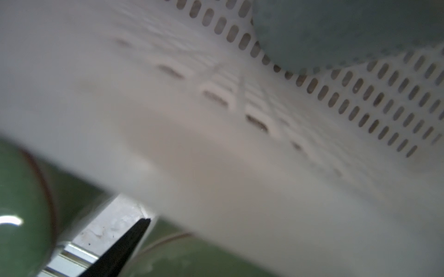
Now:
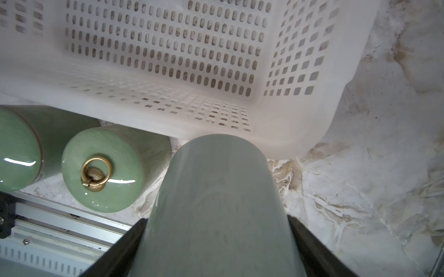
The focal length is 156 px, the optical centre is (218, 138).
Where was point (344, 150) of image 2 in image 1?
out of view
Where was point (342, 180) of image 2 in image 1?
out of view
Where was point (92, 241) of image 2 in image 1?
out of view
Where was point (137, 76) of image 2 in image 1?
[251, 72]
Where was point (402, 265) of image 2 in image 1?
out of view
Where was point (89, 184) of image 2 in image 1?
out of view
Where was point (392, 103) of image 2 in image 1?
out of view
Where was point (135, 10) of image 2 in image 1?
out of view
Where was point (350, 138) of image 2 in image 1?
out of view
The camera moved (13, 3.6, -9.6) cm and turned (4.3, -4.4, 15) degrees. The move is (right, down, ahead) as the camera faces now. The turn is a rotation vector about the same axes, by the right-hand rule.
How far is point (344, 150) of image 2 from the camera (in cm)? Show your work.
Match in image 1: out of view, so can't triangulate
Depth ≈ 21.8 cm
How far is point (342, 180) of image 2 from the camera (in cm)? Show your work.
Match in image 1: out of view, so can't triangulate
Depth ≈ 22.5 cm
